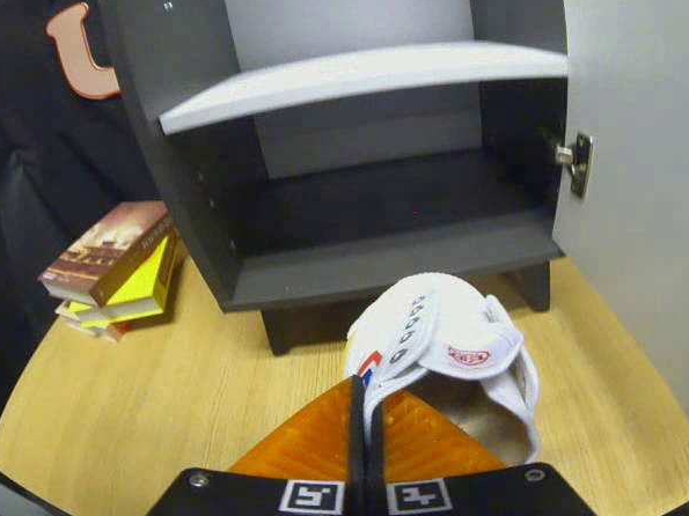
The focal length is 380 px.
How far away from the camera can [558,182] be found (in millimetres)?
326

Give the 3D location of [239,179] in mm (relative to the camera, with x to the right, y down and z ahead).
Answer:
(-127, -104, 431)

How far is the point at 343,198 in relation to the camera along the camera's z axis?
48.8cm

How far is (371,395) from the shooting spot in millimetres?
129

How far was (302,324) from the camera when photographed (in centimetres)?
47.6

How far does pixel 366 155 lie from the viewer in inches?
21.96

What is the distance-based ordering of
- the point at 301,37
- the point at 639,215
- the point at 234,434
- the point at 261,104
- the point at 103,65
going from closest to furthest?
the point at 639,215, the point at 261,104, the point at 234,434, the point at 301,37, the point at 103,65

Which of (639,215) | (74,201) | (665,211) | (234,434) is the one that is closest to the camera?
(665,211)

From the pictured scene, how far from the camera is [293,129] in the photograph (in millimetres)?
526

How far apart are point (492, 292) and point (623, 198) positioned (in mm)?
267

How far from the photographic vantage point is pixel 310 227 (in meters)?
0.442

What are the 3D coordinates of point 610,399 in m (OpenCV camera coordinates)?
(0.268, 0.177, 0.294)

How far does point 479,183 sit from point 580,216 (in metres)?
0.201

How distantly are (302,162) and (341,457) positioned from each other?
1.725 feet

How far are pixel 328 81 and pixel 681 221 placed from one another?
0.861 feet

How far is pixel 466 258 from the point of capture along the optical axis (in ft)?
1.151

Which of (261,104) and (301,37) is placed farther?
(301,37)

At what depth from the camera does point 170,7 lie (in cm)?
24.0

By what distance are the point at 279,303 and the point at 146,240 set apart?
31.9 cm

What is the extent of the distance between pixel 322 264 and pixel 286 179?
0.794ft

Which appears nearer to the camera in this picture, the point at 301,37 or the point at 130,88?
the point at 130,88

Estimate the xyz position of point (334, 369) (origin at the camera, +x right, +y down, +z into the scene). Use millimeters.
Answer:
(-13, 145, 412)

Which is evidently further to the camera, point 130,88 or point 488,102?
point 488,102
